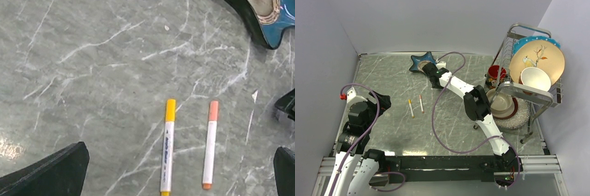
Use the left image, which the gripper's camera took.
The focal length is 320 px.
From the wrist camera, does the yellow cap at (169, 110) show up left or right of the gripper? left
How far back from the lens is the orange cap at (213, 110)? 17.9 in
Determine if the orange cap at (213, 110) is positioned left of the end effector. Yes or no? no
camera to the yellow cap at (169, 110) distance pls 16.4 in
